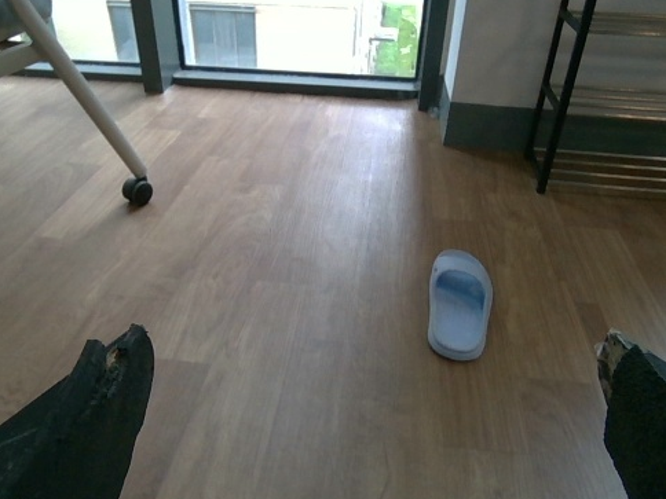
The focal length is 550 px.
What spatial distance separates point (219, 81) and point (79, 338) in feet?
3.750

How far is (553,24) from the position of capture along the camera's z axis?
3.931ft

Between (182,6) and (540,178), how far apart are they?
4.172 ft

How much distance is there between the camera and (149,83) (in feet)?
5.476

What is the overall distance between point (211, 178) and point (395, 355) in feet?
2.046

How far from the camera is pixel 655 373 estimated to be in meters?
0.086

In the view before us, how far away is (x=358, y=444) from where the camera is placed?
66.0 centimetres

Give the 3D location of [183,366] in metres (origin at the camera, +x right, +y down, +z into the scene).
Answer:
(-0.203, 0.159, 0.748)

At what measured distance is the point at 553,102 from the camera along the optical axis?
122.0 cm

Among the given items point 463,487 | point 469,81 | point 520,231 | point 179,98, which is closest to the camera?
point 463,487

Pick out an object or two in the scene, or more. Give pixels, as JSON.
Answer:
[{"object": "rack", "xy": [652, 26]}]

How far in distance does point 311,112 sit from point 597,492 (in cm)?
115.4

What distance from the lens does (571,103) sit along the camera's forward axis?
4.239ft

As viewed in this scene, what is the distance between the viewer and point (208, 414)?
2.256ft

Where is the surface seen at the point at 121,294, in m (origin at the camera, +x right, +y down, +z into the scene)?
(-0.336, 0.072, 0.866)

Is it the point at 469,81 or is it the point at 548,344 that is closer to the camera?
the point at 548,344

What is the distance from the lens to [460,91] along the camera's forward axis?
1.305 m

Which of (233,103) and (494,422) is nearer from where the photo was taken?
(494,422)
